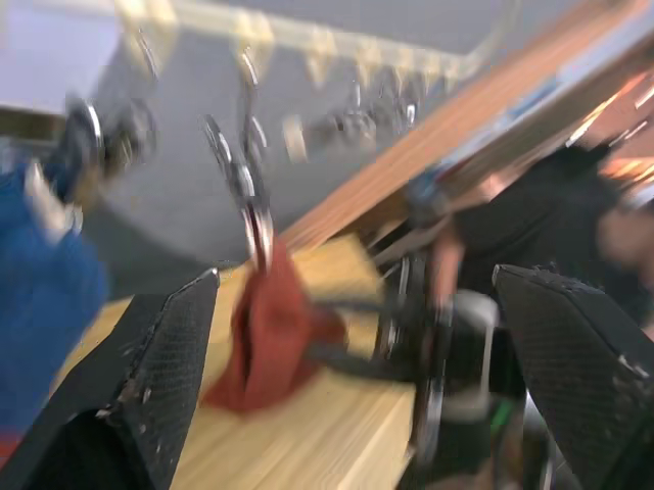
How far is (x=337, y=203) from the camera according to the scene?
1.805ft

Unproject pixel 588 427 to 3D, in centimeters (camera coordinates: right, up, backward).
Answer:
(4.7, -3.3, -7.0)

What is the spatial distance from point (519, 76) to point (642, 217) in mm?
692

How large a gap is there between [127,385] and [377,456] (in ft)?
1.42

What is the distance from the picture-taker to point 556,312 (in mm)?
80

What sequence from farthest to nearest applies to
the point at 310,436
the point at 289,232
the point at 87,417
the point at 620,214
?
the point at 620,214 > the point at 289,232 > the point at 310,436 > the point at 87,417

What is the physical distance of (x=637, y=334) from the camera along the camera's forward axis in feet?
0.21

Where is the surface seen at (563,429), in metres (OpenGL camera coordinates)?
(0.048, -0.037, -0.079)

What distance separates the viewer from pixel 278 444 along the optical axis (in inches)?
13.73

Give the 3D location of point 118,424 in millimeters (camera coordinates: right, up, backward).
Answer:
(-30, -27, -58)

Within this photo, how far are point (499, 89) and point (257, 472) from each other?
439 mm

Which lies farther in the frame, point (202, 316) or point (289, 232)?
point (289, 232)

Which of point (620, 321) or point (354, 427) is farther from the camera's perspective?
point (354, 427)

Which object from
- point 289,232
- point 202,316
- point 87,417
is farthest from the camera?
point 289,232

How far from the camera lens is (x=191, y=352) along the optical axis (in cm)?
8.6

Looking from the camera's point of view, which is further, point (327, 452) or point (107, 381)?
point (327, 452)

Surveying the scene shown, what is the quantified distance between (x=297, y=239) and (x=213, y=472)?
341mm

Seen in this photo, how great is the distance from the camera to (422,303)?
22.6 cm

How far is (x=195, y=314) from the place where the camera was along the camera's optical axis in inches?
3.52

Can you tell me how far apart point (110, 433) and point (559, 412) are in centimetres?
8.2

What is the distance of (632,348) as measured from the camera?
62 millimetres

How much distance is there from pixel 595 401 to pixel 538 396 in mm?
21

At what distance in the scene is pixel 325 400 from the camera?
414 mm
